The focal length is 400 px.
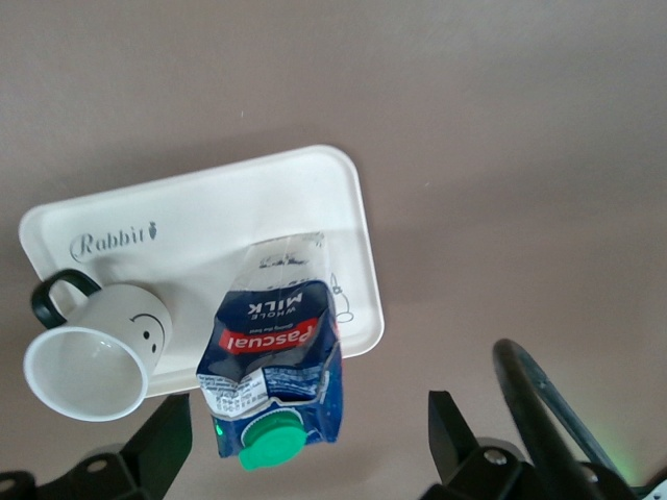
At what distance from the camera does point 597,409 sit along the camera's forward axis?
49.6 centimetres

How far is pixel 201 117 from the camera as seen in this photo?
0.34m

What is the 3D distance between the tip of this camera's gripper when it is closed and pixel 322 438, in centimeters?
7.5

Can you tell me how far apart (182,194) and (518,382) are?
327 mm

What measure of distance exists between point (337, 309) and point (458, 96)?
0.23 m

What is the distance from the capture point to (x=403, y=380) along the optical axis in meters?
0.46

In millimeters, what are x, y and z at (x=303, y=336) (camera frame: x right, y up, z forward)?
(-18, -47, 223)

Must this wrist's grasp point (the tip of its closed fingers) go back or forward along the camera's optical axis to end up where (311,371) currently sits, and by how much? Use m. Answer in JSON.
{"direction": "forward", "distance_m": 0.029}

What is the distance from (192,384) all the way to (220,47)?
0.33 meters

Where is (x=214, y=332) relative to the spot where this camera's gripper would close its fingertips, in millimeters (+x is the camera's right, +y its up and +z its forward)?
(-59, 13, 68)

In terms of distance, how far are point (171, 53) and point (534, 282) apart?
15.83 inches

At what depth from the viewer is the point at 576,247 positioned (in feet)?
1.34

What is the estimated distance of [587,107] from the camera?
0.35 metres

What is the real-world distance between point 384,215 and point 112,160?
24.7 cm

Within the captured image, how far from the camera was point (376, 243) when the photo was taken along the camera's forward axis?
0.39 metres

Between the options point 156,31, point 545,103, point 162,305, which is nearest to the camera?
point 156,31

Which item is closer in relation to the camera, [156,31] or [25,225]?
[156,31]

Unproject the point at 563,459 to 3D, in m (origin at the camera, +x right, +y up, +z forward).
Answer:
(0.050, -0.046, 0.087)

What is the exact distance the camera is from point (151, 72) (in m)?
0.32

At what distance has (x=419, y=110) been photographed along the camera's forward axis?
348 mm

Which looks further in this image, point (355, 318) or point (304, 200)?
point (355, 318)

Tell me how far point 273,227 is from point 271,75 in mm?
130

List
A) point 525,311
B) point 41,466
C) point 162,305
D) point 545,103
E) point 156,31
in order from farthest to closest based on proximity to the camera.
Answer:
point 41,466 → point 525,311 → point 162,305 → point 545,103 → point 156,31

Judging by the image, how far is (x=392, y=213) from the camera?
382mm

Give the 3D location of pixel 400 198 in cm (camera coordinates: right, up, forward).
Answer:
(6.1, 5.0, 37.7)

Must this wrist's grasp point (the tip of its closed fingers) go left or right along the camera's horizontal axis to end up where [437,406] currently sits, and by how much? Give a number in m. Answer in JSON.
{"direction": "right", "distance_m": 0.045}

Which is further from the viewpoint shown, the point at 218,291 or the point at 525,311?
the point at 525,311
